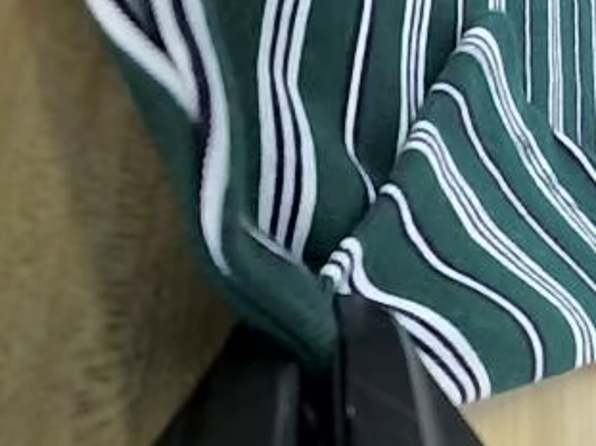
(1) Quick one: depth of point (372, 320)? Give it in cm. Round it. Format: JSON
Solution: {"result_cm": 8}
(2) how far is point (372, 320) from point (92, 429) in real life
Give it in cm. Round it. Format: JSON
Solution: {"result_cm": 5}
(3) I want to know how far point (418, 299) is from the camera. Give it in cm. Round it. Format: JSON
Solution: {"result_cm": 13}
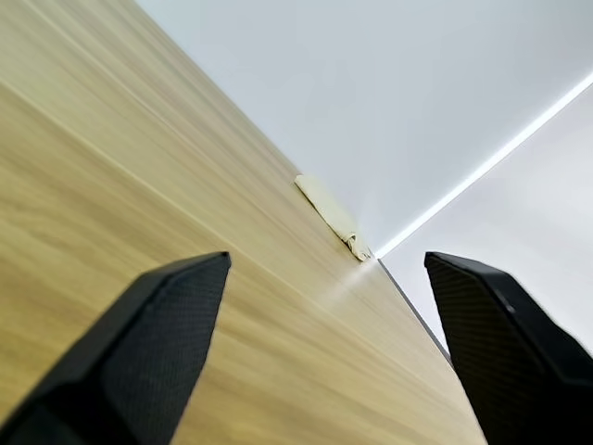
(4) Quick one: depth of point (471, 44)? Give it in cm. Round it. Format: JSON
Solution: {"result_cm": 67}
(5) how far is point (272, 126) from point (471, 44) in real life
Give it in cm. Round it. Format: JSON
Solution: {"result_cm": 52}
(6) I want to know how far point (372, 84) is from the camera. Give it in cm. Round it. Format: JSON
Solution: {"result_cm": 66}
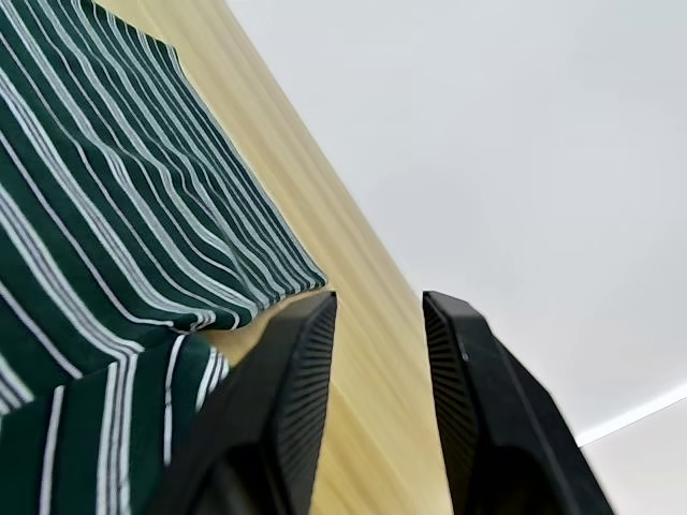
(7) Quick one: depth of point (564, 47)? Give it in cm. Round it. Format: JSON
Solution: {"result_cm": 55}
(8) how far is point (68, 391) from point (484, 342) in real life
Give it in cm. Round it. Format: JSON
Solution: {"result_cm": 13}
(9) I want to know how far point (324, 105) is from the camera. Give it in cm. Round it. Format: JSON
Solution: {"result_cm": 63}
